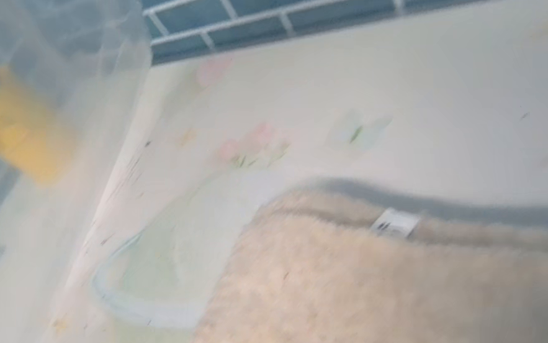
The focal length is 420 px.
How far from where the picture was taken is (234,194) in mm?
373

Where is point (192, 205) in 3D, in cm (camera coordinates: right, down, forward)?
(-7.8, 3.2, 39.3)

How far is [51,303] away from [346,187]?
321mm

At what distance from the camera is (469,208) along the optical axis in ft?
0.857

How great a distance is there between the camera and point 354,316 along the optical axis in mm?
209

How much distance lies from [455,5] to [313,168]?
0.180m

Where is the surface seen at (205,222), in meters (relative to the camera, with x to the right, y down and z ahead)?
(-0.062, 0.045, 0.370)

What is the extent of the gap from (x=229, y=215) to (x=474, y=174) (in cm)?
18.6

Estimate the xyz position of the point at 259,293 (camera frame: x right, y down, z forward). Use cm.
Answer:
(-0.9, 6.9, 24.2)

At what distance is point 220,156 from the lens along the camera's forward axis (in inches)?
16.33

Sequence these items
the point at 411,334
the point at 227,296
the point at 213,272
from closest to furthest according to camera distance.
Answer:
1. the point at 411,334
2. the point at 227,296
3. the point at 213,272

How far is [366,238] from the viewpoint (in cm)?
23.3

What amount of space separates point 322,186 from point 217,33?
28.3cm

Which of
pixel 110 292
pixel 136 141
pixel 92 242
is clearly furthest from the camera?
pixel 136 141

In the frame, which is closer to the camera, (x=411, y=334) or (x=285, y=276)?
(x=411, y=334)

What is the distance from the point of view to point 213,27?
530 millimetres

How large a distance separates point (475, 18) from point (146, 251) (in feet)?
1.083

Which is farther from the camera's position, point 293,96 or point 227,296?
point 293,96

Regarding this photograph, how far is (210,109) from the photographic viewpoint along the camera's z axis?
47.4cm

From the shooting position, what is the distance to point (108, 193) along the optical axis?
481 mm

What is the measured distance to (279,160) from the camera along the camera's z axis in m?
0.370

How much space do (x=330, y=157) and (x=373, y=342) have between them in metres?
0.169
